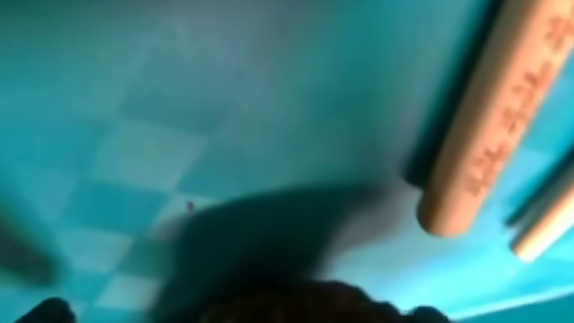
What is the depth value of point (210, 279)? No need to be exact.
10 cm
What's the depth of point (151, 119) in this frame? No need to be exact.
7 cm
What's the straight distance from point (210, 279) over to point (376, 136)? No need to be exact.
4 cm
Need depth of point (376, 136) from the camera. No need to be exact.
8 cm
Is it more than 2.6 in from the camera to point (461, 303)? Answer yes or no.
yes
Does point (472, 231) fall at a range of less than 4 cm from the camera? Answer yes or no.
no
